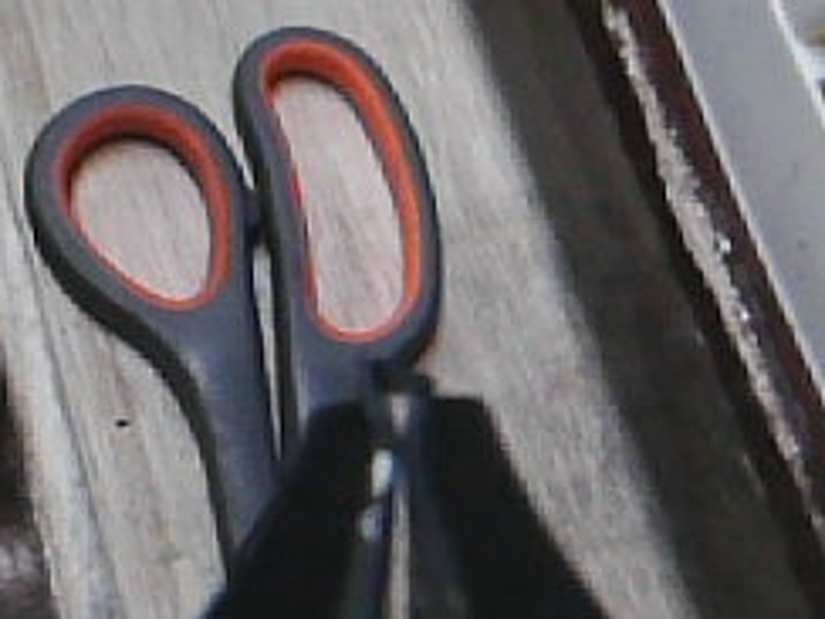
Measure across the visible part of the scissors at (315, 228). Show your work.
Real span: about 6.5 cm
Endpoints: (131, 342), (422, 163)
Apparent span = sqrt((422 - 131)^2 + (342 - 163)^2) = 342 px
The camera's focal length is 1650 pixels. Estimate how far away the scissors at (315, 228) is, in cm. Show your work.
Depth = focal length * real span / apparent span = 1650 * 6.5 / 342 = 31.4 cm
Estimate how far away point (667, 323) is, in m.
0.327
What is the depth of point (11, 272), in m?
0.264
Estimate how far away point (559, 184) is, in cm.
33.7
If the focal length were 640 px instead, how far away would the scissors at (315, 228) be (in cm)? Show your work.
Depth = focal length * real span / apparent span = 640 * 6.5 / 342 = 12.2 cm
